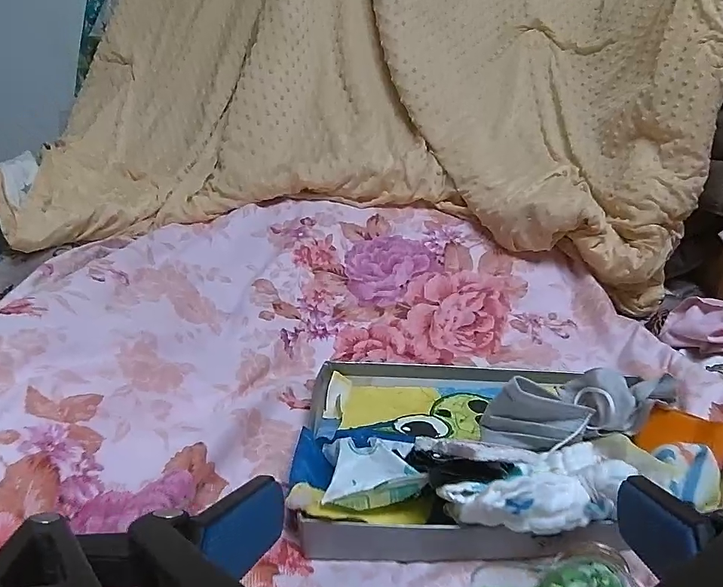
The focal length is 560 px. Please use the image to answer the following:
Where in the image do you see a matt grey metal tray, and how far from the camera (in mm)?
[445, 541], 332 mm

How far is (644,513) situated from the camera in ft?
0.381

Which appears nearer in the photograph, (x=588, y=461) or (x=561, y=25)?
(x=588, y=461)

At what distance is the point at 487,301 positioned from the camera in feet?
2.353

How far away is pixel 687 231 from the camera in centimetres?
80.4

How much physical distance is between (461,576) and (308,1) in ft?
2.991

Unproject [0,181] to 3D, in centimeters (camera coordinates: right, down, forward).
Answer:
(-47.5, -15.4, 61.6)

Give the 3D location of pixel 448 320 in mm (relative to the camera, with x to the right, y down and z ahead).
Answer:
(107, 33, 690)

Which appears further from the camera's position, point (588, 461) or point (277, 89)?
point (277, 89)

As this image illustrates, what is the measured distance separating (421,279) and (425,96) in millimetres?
356

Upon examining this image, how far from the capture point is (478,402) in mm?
551

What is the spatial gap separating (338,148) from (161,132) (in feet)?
1.048

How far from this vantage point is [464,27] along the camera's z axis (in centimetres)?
96.3

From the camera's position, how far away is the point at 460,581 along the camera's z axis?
1.057 ft

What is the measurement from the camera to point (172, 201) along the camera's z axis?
0.763 metres

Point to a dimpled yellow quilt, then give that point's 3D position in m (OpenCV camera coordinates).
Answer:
(445, 53), at (0.136, -0.432, 0.941)

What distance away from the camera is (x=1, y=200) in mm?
613

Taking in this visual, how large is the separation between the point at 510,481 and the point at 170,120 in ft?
2.730

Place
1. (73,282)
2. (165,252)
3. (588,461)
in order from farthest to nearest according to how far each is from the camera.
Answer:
(165,252)
(73,282)
(588,461)
